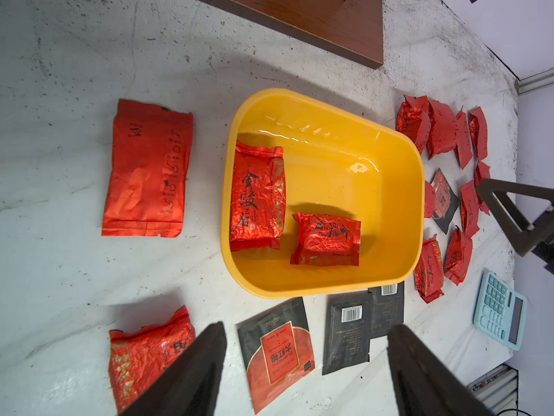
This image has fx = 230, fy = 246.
Does the red pouch near x=152, y=132 lie on the left-hand or right-hand side of the gripper? Format: JSON
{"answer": "left"}
Depth of the red pouch near x=152, y=132 from the viewer? (in centimetres) Format: JSON
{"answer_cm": 18.8}
What left-right shift would put the TCP in line with the yellow box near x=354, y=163? (in centimetres) Format: JSON Use signs: + is right.
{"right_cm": 6.0}
At what distance from the camera does the yellow box appear? (in centimetres) Format: JSON
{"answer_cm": 31.9}
